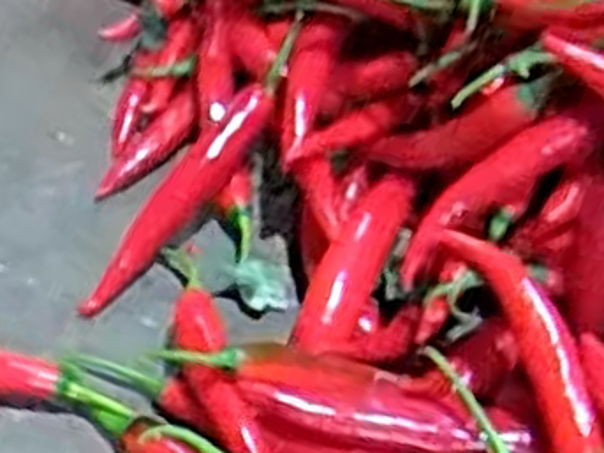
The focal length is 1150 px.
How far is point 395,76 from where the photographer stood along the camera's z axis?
506 millimetres

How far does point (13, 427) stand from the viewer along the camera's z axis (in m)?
0.440

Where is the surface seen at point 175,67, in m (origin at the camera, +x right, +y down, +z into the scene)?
(-0.060, -0.075, 0.542)

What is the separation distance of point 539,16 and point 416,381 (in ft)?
0.467

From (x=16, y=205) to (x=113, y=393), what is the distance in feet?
0.375

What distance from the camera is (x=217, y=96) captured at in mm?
518

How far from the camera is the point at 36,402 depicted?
0.443 metres

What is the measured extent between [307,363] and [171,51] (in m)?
0.191

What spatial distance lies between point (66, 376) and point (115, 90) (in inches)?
6.54

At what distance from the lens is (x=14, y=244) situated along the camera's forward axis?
0.497m

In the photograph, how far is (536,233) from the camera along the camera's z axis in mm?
442

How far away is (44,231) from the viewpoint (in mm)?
503

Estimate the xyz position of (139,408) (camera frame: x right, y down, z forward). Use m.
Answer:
(-0.063, 0.070, 0.442)

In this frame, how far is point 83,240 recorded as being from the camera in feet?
1.643

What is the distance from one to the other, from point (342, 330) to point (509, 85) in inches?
4.44

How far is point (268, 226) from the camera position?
52.6cm

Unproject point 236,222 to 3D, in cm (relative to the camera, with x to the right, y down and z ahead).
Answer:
(-2.9, -0.2, 50.3)

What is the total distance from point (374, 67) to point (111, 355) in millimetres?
170
